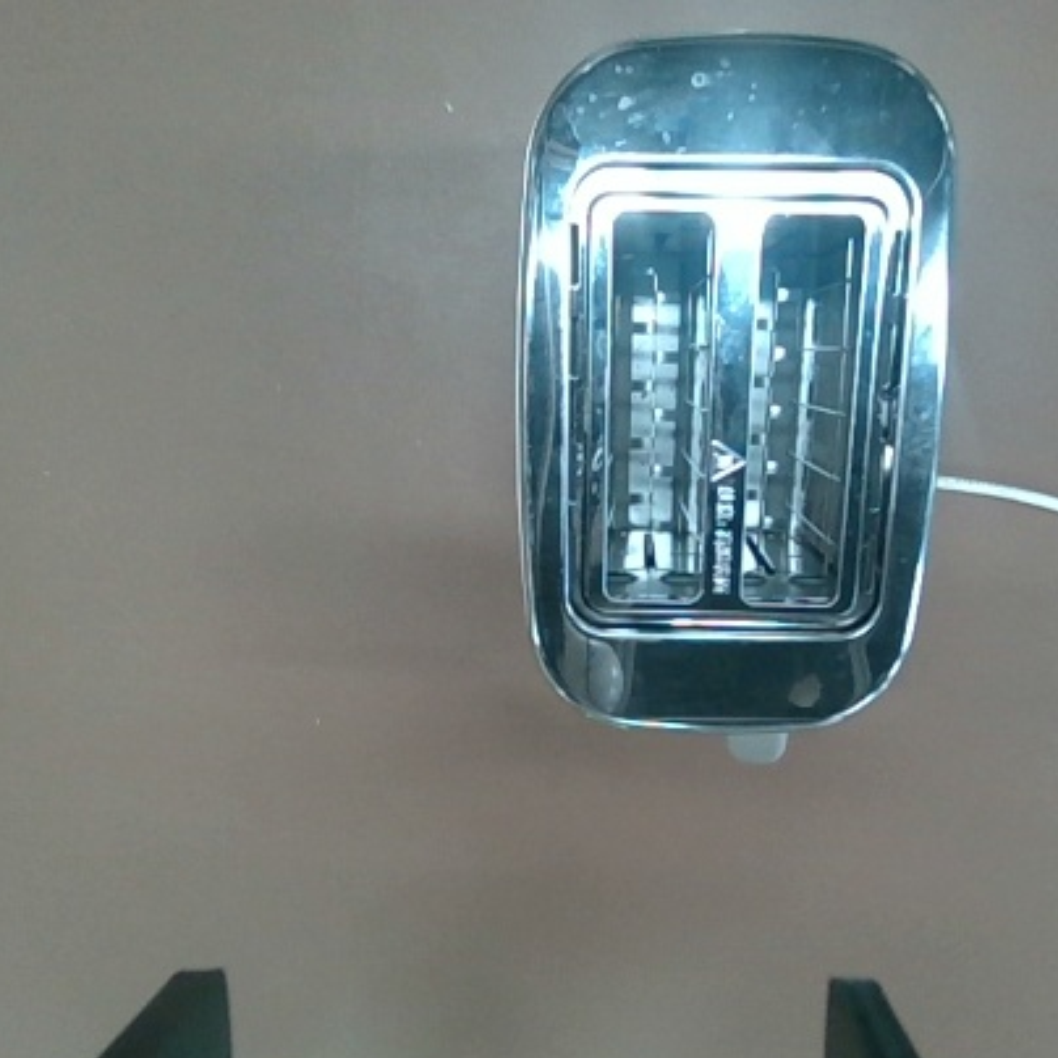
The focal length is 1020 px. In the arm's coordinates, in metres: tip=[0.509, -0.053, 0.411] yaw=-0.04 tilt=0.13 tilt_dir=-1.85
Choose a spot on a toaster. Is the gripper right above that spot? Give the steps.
Toaster: at (734, 381)
Going straight down, the gripper lands at: (586, 645)
Gap right in the image ≈ 0.055 m
Gap up in the image ≈ 0.098 m
Image right, in the arm's axes = (cos(yaw), sin(yaw)) = (cos(-0.04), sin(-0.04)) = (0.999, -0.040)
Image up, in the arm's axes = (-sin(yaw), cos(yaw)) = (0.040, 0.999)
Move = gap right × image right + gap up × image up = 0.055 × (0.999, -0.040) + 0.098 × (0.040, 0.999) = (0.059, 0.096) m
New position = tip + move = (0.509, -0.053) + (0.059, 0.096) = (0.568, 0.043) m
Distance to move = √(0.059² + 0.096²) = 0.113 m
Lined up (within 0.02 m)? 0.113 ≥ 0.02, so no
